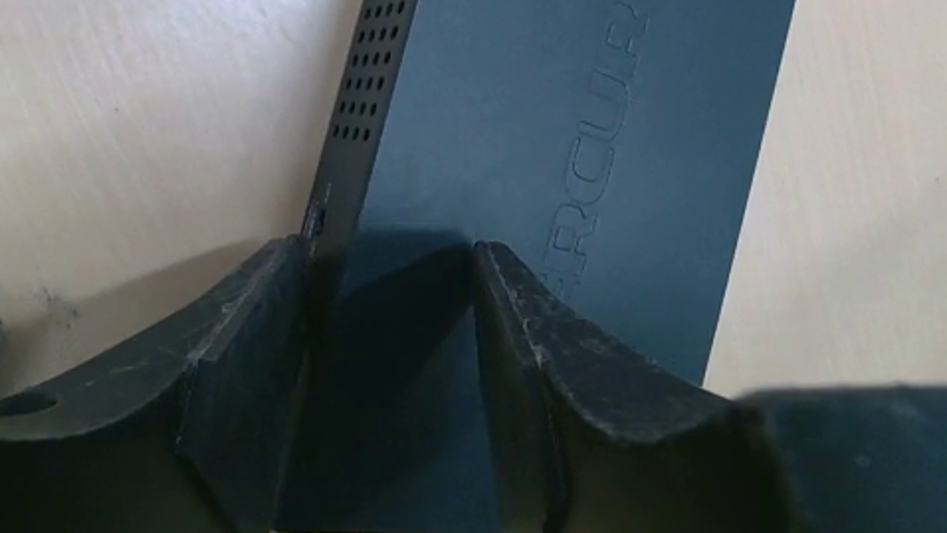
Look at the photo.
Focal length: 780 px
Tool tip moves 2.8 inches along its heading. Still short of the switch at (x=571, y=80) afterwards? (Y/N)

N

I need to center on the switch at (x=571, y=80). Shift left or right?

Right, no doubt.

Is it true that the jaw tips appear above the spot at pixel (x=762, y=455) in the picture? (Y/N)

Y.

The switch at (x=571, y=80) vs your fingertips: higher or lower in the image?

The switch at (x=571, y=80) is higher in the image.

